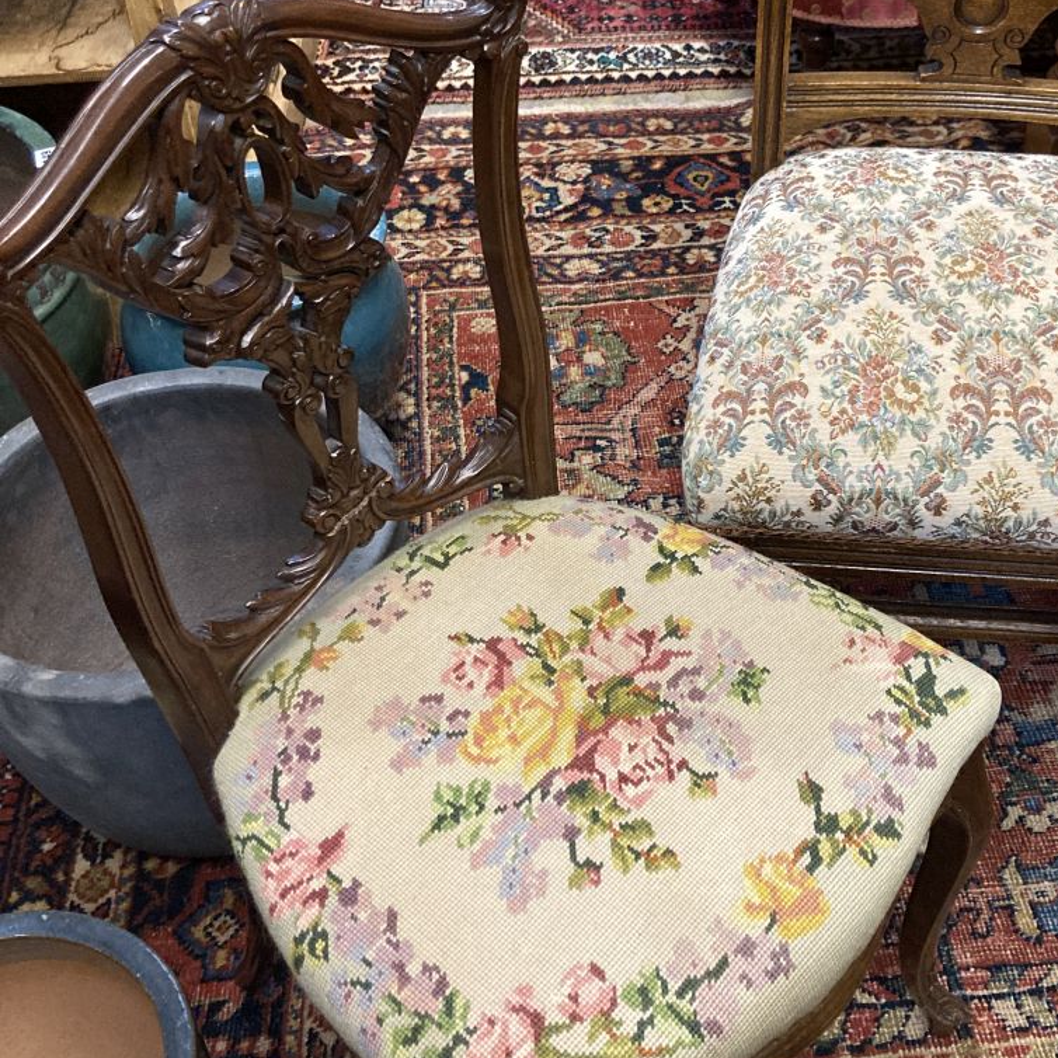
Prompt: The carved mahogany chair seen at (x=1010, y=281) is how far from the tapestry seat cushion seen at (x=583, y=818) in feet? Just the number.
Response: 1.8

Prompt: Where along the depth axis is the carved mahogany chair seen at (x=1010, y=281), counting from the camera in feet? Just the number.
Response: 5.0

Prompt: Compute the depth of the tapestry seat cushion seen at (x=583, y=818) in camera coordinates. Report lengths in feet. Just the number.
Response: 4.1

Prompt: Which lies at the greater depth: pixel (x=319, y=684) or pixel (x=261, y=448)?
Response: pixel (x=261, y=448)

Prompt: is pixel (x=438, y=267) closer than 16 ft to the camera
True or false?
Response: true

